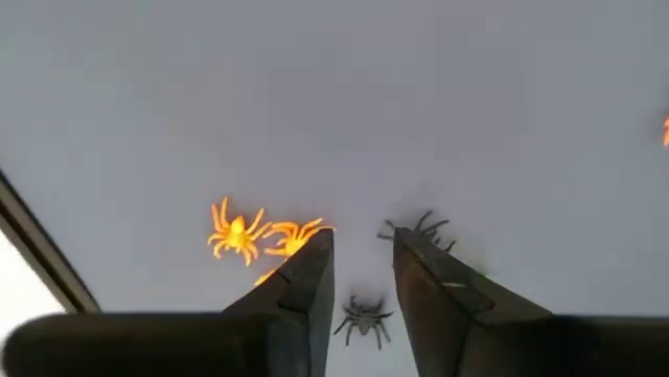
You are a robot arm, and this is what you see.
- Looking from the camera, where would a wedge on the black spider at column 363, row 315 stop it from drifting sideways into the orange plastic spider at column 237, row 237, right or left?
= left
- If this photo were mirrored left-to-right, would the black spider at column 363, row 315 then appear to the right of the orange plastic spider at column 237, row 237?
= no
